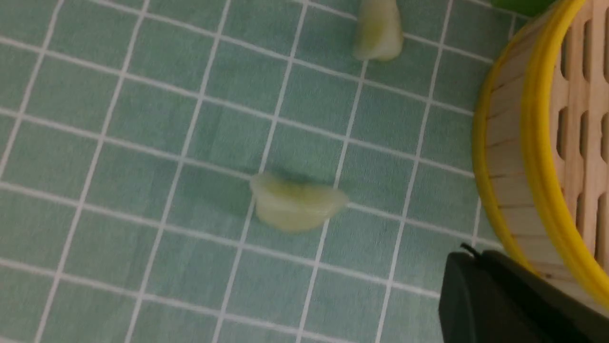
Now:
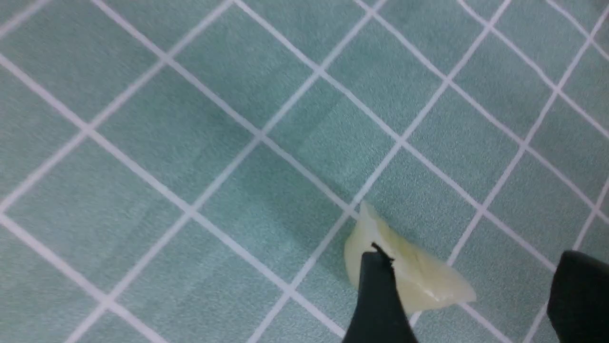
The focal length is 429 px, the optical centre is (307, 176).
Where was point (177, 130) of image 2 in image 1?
[129, 180]
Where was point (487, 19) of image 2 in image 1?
[305, 2]
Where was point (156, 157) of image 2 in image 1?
[125, 202]
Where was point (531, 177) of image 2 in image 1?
[377, 101]
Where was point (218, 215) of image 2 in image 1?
[177, 219]
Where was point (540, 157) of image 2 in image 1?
[379, 84]
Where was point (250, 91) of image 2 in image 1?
[163, 134]
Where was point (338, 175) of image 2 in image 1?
[242, 161]
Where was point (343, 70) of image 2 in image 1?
[218, 91]
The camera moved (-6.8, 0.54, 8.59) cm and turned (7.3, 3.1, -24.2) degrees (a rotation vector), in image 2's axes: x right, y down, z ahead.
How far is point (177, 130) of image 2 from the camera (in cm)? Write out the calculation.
Same point in image 1: (129, 180)
Lens distortion: small
With the camera's turn undone = (129, 180) rotated by (-7.3, -3.1, 24.2) degrees = (105, 154)
Parallax in x = 105 − 177 = -72 px
Pixels from centre = 105 − 307 = -202 px
Depth = (focal length × move right − pixels from centre × move ahead) ÷ parallax = (429 × (-6.8) − (-202) × 8.59) ÷ (-72) = (-2917.2 − (-1735.18)) ÷ (-72) = -1182.02 ÷ (-72) = 16.4 cm
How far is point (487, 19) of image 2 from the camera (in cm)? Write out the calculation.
Same point in image 1: (305, 2)
Lens distortion: small
With the camera's turn undone = (305, 2) rotated by (-7.3, -3.1, 24.2) degrees = (340, 71)
Parallax in x = 340 − 487 = -147 px
Pixels from centre = 340 − 307 = 33 px
Depth = (focal length × move right − pixels from centre × move ahead) ÷ parallax = (429 × (-6.8) − 33 × 8.59) ÷ (-147) = (-2917.2 − 283.47) ÷ (-147) = -3200.67 ÷ (-147) = 21.8 cm
